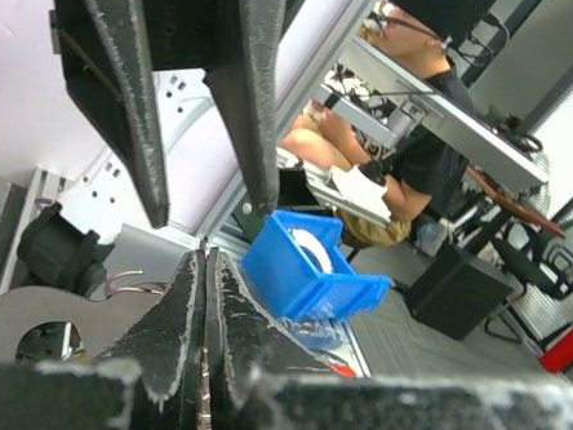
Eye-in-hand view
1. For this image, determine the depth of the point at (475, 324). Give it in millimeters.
3349 millimeters
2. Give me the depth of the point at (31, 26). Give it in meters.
0.700 meters
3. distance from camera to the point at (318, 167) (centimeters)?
148.9 centimeters
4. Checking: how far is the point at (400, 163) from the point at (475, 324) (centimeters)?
212.3 centimeters
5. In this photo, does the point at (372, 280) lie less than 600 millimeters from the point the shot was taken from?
no
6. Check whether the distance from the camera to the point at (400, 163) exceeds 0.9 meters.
yes
